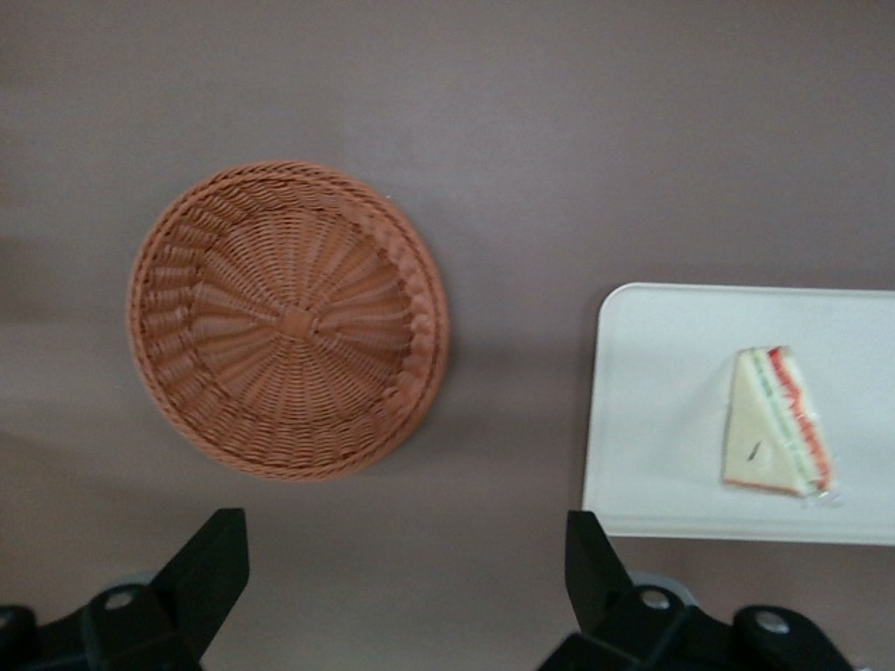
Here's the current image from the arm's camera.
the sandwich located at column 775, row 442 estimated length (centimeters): 15.2
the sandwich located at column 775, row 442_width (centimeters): 9.0
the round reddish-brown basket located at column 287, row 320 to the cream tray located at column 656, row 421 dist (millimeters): 384
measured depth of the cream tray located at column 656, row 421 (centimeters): 55.3
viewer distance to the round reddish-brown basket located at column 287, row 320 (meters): 0.529
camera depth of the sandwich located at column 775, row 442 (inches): 21.9
